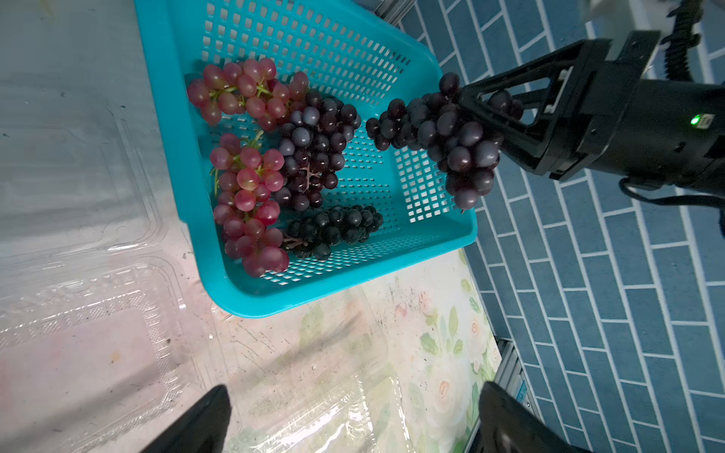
**Robot, how far up or down in your own frame do you need to shift to line up with the teal basket @ [363, 63], in centimeters? Positive means up.**
13.3

**Would you say the teal basket @ [363, 63] is left or right of the gripper?**
right

**how far forward along the gripper's axis is the teal basket @ [363, 63] relative to the finger tips
Report lengths in centimeters.**
32.5

